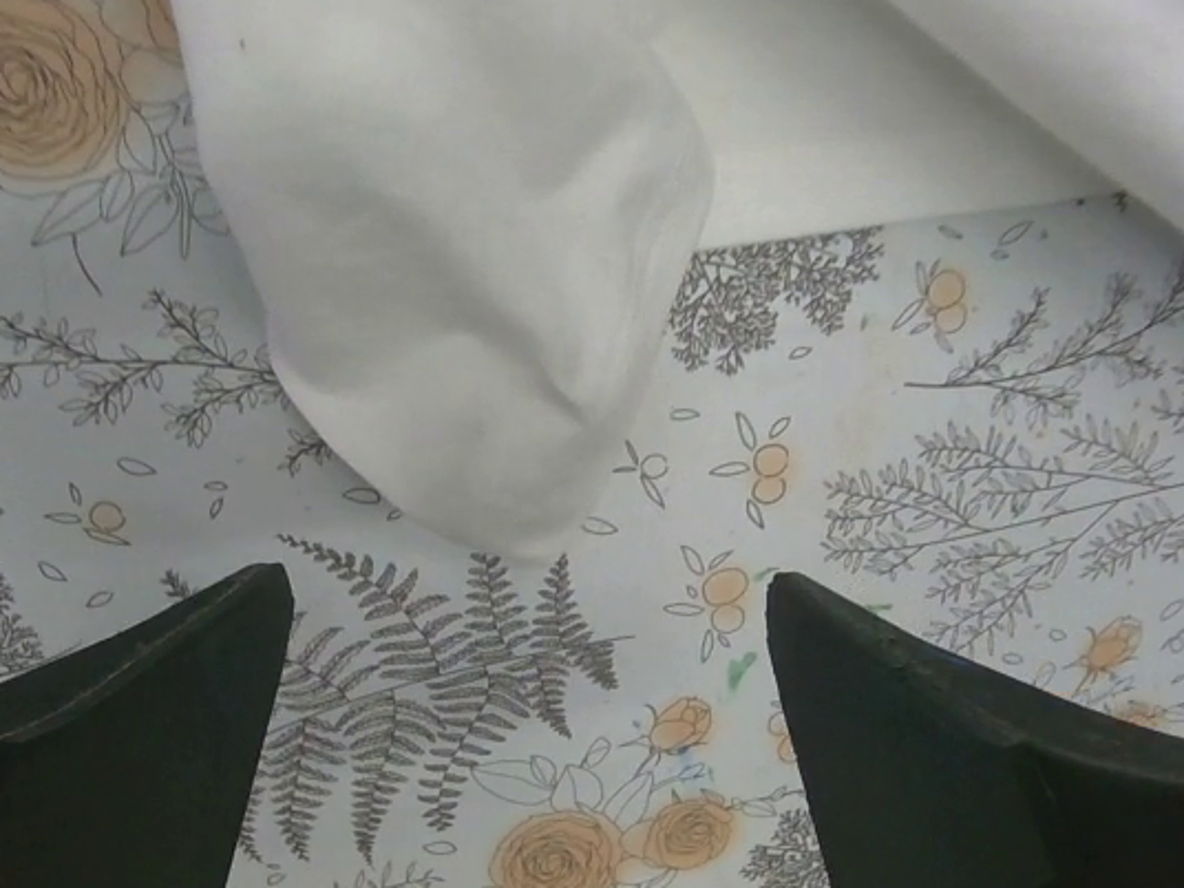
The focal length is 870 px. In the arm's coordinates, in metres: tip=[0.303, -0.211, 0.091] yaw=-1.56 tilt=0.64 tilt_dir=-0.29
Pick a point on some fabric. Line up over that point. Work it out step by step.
Fabric: pixel (458, 171)
Spot straight below the gripper: (476, 501)
Offset right in the picture ≈ -0.006 m
Offset up in the picture ≈ 0.071 m
Picture right, in the arm's axes = (cos(yaw), sin(yaw)) = (cos(-1.56), sin(-1.56)) = (0.011, -1.000)
Picture up, in the arm's axes = (-sin(yaw), cos(yaw)) = (1.000, 0.011)
Move = offset right · picture right + offset up · picture up = -0.006 · (0.011, -1.000) + 0.071 · (1.000, 0.011) = (0.071, 0.007) m
Goal = tip + move = (0.303, -0.211) + (0.071, 0.007) = (0.374, -0.204) m
Length of the move = √(0.071² + 0.007²) = 0.071 m
Lined up already (within 0.02 m)? 0.071 ≥ 0.02, so no
